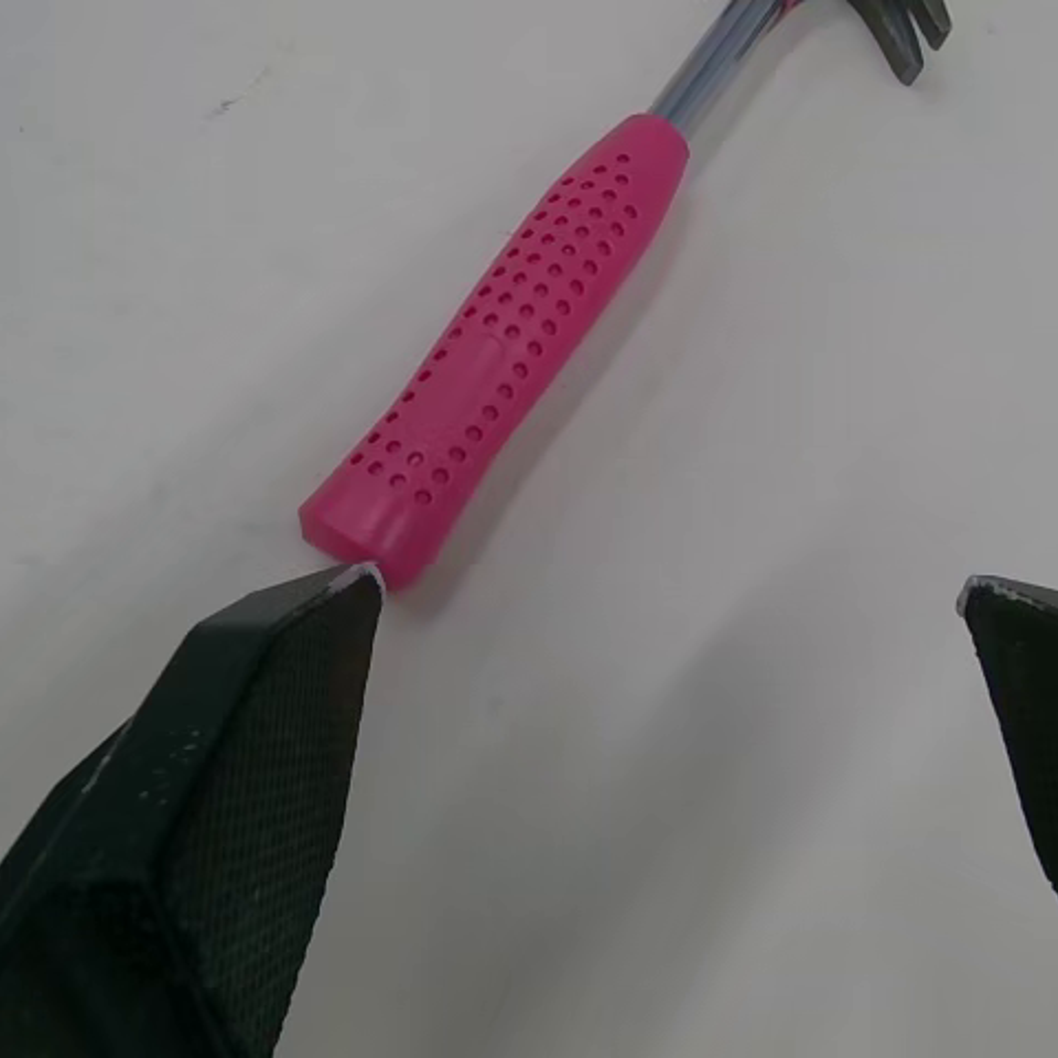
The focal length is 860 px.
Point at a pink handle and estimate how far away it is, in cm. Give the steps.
Position in the image: (386, 505)
Edges: (459, 309), (549, 379)
Size in the image = sqrt((549 - 459)^2 + (379 - 309)^2) = 114 px
True size: about 1.9 cm
Depth = focal length * true size / size in the image = 860 * 1.9 / 114 = 14.3 cm
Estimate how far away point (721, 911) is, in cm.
13.8
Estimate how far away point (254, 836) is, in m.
0.065
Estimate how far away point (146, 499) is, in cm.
13.8
